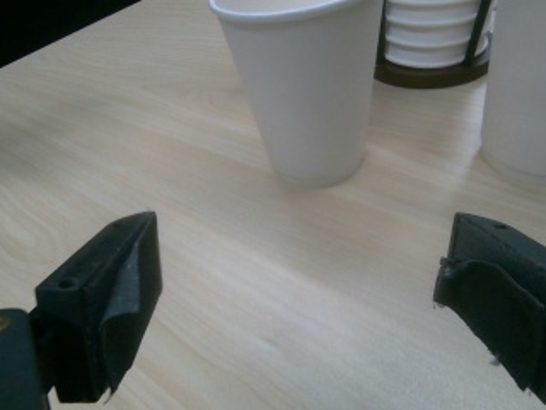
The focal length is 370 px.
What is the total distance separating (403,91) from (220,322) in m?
0.230

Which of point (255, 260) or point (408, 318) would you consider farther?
point (255, 260)

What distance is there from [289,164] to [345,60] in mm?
74

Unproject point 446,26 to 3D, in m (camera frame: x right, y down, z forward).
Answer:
(0.124, -0.128, 0.266)

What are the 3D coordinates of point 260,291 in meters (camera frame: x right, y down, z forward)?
(-0.007, 0.044, 0.190)

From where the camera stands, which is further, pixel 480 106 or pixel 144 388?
pixel 480 106

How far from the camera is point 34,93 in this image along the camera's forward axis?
426mm

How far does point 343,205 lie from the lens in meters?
0.223

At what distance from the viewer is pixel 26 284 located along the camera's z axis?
219mm

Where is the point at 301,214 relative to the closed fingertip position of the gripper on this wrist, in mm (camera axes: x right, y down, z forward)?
(10, -1, 111)

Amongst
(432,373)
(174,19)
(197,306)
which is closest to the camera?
(432,373)

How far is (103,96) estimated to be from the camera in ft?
1.272

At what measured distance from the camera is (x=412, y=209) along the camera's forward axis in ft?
0.696

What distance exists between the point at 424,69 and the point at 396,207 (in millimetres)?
139

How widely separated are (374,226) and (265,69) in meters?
0.102

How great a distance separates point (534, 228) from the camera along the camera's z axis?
0.623 ft

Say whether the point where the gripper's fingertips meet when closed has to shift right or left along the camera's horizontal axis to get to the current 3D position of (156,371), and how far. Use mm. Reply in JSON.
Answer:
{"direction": "left", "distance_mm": 60}

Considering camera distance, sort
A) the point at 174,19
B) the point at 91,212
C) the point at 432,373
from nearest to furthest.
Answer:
1. the point at 432,373
2. the point at 91,212
3. the point at 174,19

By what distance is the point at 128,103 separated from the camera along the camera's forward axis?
367 mm

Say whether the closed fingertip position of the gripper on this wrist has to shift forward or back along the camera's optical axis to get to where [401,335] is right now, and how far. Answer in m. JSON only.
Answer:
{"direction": "forward", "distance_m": 0.050}

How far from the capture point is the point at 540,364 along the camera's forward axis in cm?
7.0

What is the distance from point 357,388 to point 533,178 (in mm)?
153

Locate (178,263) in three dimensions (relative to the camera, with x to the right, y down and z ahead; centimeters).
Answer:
(-5.4, 3.4, 21.2)

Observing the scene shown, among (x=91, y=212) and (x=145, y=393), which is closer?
(x=145, y=393)

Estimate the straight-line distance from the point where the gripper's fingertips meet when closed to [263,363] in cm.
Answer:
8.2

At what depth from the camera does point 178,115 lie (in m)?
0.332

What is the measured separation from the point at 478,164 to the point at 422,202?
0.048m
